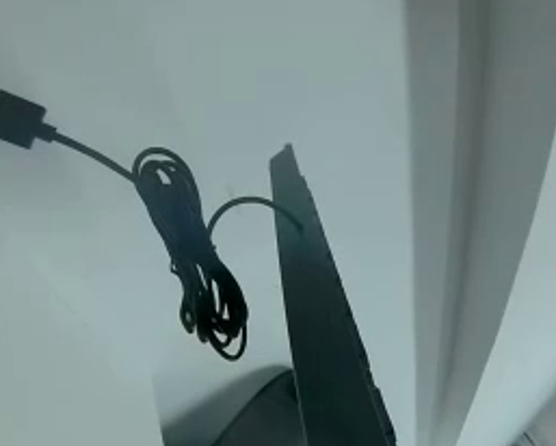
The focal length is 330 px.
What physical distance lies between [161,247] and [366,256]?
354 mm

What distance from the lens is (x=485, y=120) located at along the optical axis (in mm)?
523

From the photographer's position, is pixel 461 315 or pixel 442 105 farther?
pixel 461 315

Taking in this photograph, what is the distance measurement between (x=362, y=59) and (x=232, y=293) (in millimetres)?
392

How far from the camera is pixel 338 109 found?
474 millimetres

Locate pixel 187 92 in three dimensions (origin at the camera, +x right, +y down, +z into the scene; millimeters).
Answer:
(-111, -156, 421)

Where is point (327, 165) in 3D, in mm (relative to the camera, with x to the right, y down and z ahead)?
(71, -87, 512)

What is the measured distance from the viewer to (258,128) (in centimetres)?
46.5

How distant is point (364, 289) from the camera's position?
654 millimetres

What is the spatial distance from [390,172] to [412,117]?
93mm

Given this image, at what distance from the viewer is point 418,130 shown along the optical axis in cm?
51.3

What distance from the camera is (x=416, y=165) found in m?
0.542

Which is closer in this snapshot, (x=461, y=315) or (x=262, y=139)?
(x=262, y=139)

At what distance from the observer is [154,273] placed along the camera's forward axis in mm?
489

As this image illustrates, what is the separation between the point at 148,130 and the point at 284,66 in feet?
0.580

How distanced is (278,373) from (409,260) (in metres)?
0.384

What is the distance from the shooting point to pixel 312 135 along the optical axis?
0.485 m

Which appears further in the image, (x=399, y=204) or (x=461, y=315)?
(x=461, y=315)

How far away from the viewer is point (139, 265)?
47.5 centimetres

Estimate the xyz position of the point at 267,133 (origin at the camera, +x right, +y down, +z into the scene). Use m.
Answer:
(-0.017, -0.119, 0.469)

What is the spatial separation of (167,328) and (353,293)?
355mm

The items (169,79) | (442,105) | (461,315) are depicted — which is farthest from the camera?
(461,315)

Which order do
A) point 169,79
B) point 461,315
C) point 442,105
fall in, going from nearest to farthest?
point 169,79
point 442,105
point 461,315
